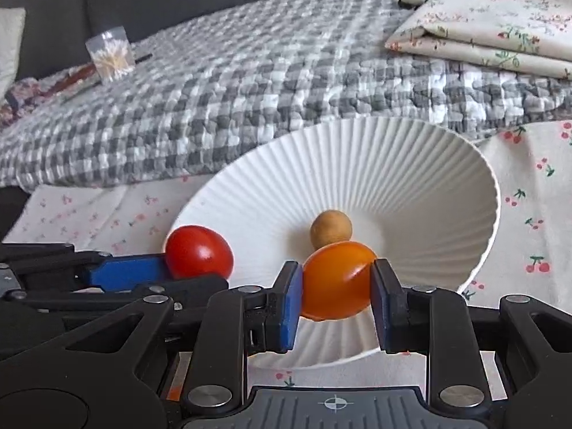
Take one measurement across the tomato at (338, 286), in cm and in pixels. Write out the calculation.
Real size ~ 2.5 cm
Edges: (337, 318), (340, 241)
Size in the image = sqrt((340 - 337)**2 + (318 - 241)**2) = 77 px
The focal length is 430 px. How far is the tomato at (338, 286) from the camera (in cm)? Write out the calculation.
Depth = focal length * real size / size in the image = 430 * 2.5 / 77 = 14.0 cm
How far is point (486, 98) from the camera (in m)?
0.332
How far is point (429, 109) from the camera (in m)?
0.343
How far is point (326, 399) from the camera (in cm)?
5.7
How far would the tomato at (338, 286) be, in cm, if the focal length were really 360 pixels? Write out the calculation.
Depth = focal length * real size / size in the image = 360 * 2.5 / 77 = 11.7 cm
